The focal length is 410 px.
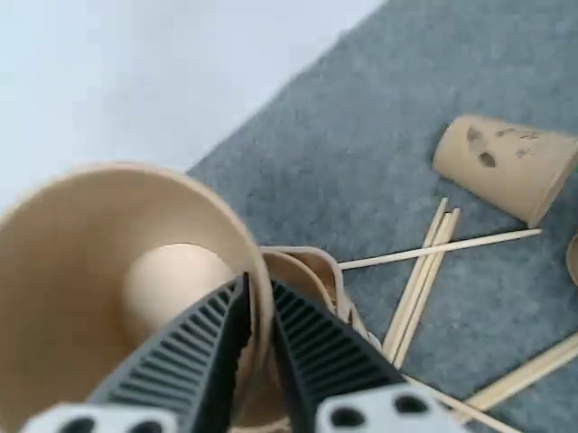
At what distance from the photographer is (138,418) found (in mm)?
72

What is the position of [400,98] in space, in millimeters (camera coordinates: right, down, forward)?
(119, -129, 435)

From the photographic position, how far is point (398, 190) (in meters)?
0.38

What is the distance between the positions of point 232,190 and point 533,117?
30.2 centimetres

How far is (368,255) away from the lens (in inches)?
14.24

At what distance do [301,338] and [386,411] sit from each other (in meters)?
0.03

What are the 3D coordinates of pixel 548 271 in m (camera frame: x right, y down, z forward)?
(0.203, 0.040, 0.320)

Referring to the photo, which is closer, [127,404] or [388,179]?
[127,404]

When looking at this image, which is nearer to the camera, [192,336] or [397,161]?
[192,336]

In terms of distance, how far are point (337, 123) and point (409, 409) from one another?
39.3 cm

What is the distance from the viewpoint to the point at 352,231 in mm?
374

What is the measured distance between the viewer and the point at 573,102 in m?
0.38

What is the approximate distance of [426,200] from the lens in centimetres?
37.0

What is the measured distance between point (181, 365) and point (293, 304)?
36 millimetres

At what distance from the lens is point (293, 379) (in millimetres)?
89

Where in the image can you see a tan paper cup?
(118,289)

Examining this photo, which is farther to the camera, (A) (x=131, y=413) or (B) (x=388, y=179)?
(B) (x=388, y=179)

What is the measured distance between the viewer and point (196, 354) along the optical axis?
93mm
